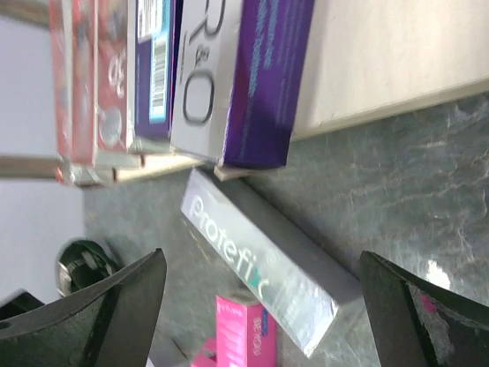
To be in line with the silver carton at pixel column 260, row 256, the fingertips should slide 0.002 metres to the left.
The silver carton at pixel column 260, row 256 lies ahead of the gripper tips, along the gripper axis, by 0.048 metres.
